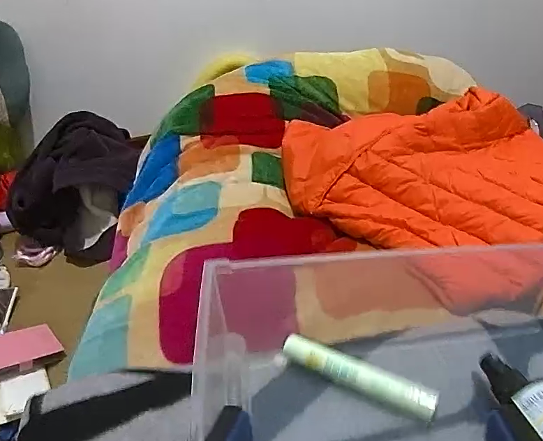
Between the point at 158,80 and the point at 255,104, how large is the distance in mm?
999

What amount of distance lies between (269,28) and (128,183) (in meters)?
1.010

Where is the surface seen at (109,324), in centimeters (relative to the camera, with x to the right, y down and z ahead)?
(-19.5, 11.1, 47.0)

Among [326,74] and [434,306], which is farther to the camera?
[326,74]

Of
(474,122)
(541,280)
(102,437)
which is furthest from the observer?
(474,122)

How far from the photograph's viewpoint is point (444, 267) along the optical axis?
263 mm

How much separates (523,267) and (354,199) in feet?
1.014

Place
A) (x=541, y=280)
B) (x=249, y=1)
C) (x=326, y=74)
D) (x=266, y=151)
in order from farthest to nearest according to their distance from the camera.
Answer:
(x=249, y=1)
(x=326, y=74)
(x=266, y=151)
(x=541, y=280)

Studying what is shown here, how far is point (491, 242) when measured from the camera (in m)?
0.478

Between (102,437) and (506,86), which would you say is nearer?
(102,437)

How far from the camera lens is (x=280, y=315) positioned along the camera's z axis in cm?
27.5

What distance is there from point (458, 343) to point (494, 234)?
0.254 m

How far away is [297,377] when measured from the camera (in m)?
0.267

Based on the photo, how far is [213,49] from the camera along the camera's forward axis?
1590 mm

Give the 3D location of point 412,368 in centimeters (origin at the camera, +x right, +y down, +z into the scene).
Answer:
(9.3, 9.9, 26.5)

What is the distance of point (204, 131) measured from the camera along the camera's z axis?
782 mm

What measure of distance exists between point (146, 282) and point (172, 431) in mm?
280

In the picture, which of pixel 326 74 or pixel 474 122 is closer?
pixel 474 122

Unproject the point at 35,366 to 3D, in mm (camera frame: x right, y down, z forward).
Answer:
(-397, 208, 597)

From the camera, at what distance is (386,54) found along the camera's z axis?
0.860 m

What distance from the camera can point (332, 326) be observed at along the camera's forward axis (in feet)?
0.919

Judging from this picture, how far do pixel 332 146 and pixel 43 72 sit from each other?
147.7 centimetres

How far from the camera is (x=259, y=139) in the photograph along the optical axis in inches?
30.40
